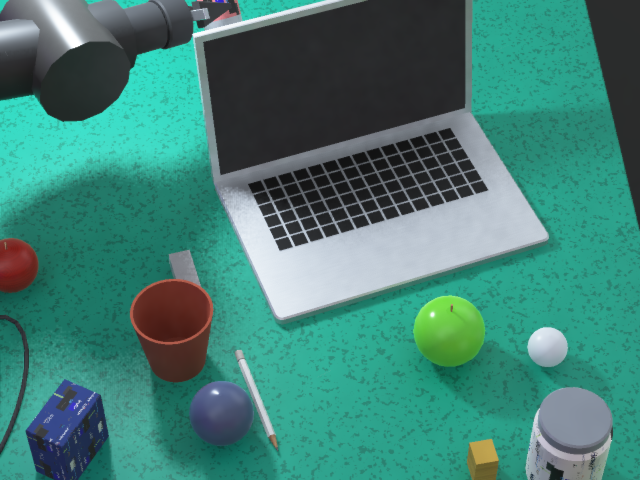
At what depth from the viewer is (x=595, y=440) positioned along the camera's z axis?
1.455m

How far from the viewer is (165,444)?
1578mm

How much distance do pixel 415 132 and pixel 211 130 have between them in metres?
0.264

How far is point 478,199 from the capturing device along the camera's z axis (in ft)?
5.859

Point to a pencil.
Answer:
[256, 397]

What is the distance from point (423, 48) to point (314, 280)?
0.314 metres

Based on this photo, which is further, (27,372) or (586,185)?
(586,185)

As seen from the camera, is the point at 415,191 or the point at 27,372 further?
the point at 415,191

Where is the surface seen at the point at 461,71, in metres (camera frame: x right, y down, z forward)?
(0.172, -0.204, 1.837)

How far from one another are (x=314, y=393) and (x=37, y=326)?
0.321 meters

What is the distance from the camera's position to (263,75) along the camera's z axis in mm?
1735

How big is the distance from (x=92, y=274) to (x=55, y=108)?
0.206 meters

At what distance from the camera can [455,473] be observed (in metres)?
1.554

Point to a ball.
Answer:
(221, 413)

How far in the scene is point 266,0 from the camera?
2039 mm

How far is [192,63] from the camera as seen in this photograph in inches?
77.10

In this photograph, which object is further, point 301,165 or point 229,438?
point 301,165

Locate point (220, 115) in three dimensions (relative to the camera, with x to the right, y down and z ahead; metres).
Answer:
(-0.115, -0.144, 1.748)

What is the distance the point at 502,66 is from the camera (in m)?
1.953
